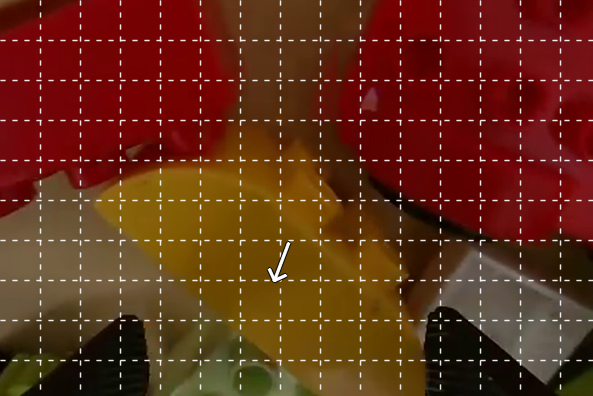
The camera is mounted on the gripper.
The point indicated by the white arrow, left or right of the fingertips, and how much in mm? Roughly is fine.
left: 2 millimeters
